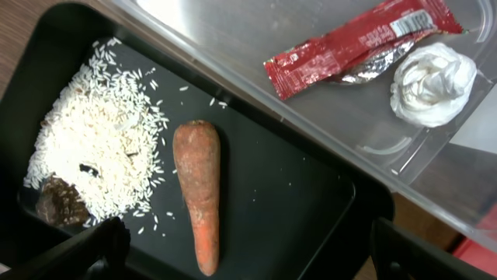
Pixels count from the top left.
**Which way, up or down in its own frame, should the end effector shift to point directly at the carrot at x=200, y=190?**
In the gripper's frame, pointing straight at the carrot at x=200, y=190 requires the gripper to move down.

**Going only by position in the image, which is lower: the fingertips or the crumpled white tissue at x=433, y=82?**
The fingertips are lower in the image.

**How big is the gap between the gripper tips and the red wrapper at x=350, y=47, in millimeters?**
Approximately 146 millimeters.

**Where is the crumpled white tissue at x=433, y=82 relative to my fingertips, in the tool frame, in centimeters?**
Move 11.8 centimeters right, 3.6 centimeters up and 8.9 centimeters forward.

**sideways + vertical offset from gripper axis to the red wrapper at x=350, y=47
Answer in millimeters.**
To line the gripper up with the red wrapper at x=350, y=47 in its own frame, it should move 71 millimeters right and 54 millimeters up.

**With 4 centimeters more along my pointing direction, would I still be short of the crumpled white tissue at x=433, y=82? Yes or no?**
Yes.

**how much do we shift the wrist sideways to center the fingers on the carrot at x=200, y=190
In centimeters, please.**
Looks like 3.4 centimeters left.

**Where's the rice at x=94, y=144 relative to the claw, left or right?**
It's left for the rice at x=94, y=144.

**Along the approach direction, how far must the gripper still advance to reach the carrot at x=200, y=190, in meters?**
Approximately 0.078 meters.

